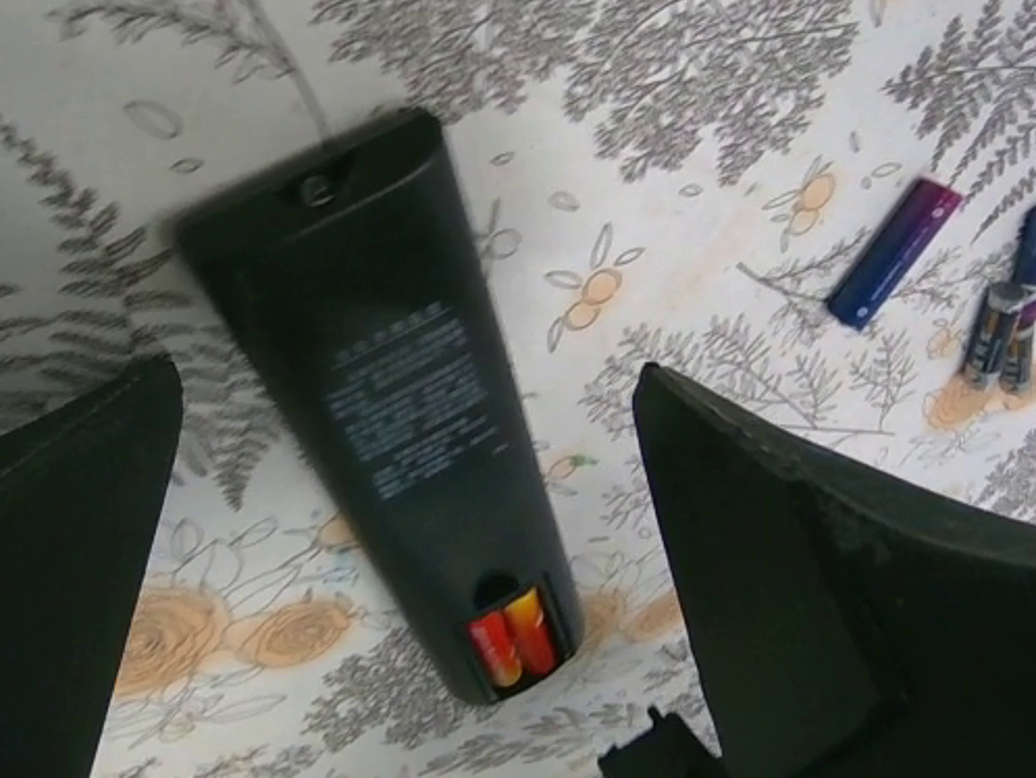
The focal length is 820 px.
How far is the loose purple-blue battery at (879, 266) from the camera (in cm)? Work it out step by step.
Real size ≈ 4.2 cm
Edges: (839, 319), (942, 185)
Size in pixels = √((942 − 839)² + (319 − 185)²) = 169 px
Distance from the camera = focal length × real size / size in pixels = 820 × 4.2 / 169 = 20.4 cm
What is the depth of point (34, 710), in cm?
9.4
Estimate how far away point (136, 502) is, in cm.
12.8
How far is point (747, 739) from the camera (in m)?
0.10
